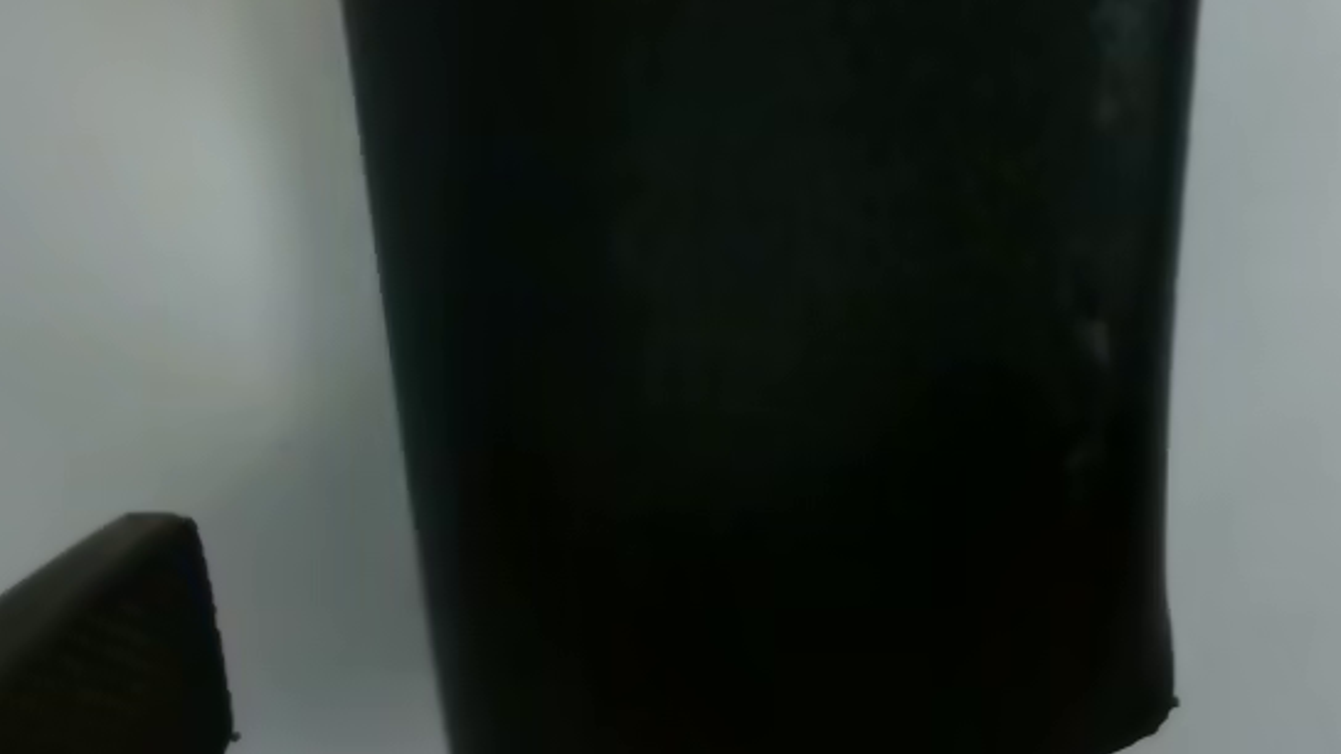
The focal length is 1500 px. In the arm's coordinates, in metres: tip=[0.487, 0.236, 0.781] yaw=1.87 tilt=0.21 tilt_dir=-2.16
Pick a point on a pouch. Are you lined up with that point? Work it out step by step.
Pouch: pixel (775, 257)
Spot straight below the gripper: (836, 562)
Gap right in the image ≈ -0.004 m
Gap up in the image ≈ 0.026 m
Image right, in the arm's axes = (cos(yaw), sin(yaw)) = (cos(1.87), sin(1.87)) = (-0.295, 0.956)
Image up, in the arm's axes = (-sin(yaw), cos(yaw)) = (-0.956, -0.295)
Move = gap right * image right + gap up * image up = -0.004 * (-0.295, 0.956) + 0.026 * (-0.956, -0.295) = (-0.024, -0.011) m
Goal = tip + move = (0.487, 0.236) + (-0.024, -0.011) = (0.463, 0.225) m
Distance to move = sqrt((-0.024)^2 + (-0.011)^2) = 0.026 m
Lined up (within 0.02 m)? 0.026 >= 0.02, so no
